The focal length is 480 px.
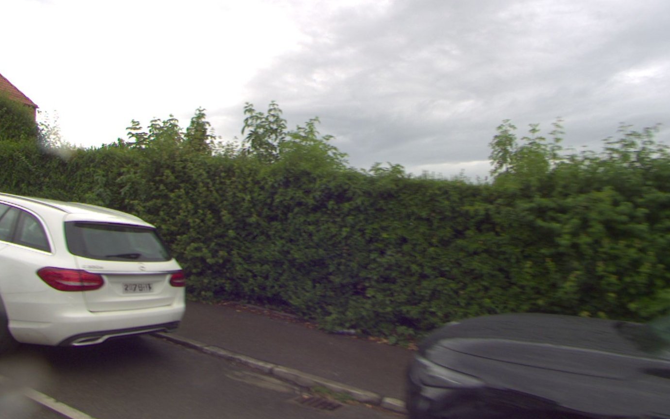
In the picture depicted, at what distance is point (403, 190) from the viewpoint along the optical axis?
6.78 meters

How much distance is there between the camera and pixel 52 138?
32.5 feet

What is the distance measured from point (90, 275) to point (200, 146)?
5.53m

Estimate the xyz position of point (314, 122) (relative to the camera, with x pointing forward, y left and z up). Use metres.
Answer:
(8.79, 0.39, 1.52)

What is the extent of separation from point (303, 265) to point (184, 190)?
8.42 ft

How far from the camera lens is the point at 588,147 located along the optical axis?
570 cm

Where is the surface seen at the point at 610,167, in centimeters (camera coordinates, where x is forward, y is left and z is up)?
(581, -315, 46)

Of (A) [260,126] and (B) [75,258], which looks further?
(A) [260,126]

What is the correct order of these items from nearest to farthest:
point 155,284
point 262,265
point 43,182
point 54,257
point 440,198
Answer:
1. point 54,257
2. point 155,284
3. point 440,198
4. point 262,265
5. point 43,182

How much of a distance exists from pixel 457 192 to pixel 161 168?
5019 millimetres

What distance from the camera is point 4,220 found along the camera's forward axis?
4.42 meters

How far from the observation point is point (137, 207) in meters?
8.60

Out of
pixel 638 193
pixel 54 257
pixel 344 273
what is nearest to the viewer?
pixel 54 257

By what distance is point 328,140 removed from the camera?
766 centimetres

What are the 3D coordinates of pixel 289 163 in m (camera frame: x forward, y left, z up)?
(7.70, 0.74, 0.71)

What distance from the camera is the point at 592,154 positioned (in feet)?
19.0

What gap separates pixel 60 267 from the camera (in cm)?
391

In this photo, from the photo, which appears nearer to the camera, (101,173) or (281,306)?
(281,306)

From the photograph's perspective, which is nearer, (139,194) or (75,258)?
(75,258)

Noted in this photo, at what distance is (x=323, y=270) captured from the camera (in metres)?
7.20

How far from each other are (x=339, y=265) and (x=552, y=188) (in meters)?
2.97

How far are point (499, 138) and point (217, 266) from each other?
20.9ft

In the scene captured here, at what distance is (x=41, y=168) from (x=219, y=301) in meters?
5.43
